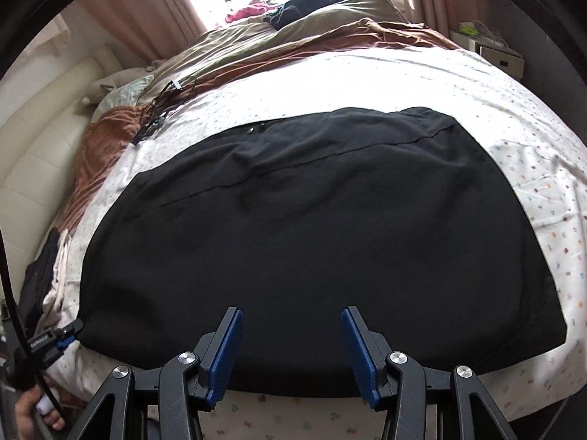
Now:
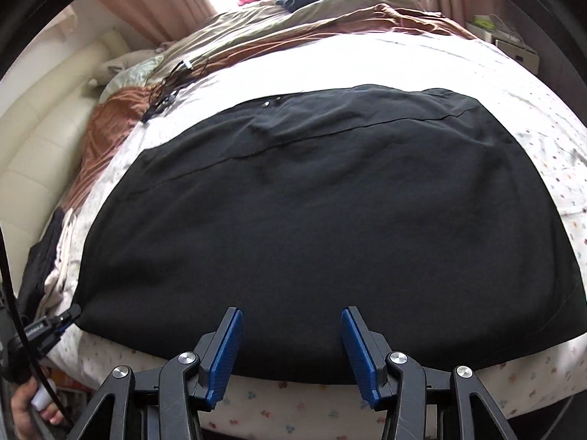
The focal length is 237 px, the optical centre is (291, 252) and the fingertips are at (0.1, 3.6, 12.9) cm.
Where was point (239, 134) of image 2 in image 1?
[223, 162]
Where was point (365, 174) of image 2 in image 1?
[335, 203]
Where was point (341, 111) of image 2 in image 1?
[318, 139]
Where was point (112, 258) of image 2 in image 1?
[109, 279]
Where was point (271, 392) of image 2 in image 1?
[252, 405]
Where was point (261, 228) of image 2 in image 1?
[242, 255]
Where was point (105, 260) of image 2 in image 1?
[103, 281]
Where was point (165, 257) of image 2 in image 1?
[159, 281]
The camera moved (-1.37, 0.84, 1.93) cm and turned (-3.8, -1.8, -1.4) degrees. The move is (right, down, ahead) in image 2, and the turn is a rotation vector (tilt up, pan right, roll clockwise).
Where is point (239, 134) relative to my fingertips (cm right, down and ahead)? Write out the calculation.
Same point in image 1: (223, 162)
Lens distortion: too large to triangulate
Estimated depth ≈ 27.3 cm
Right of the camera ≈ -6.7 cm
Down from the camera ≈ -15.2 cm
Offset = (right, down, depth) − fingertips = (-6.7, -15.2, 27.3) − (0.1, 3.6, 12.9) = (-6.8, -18.8, 14.4) cm
Would the fingertips close on that exact spot? no
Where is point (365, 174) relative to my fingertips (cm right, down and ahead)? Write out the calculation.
Same point in image 1: (335, 203)
Lens distortion: too large to triangulate
Estimated depth ≈ 18.9 cm
Right of the camera ≈ 6.4 cm
Down from the camera ≈ -6.7 cm
Offset = (right, down, depth) − fingertips = (6.4, -6.7, 18.9) − (0.1, 3.6, 12.9) = (6.3, -10.3, 6.0) cm
Would the fingertips close on that exact spot? no
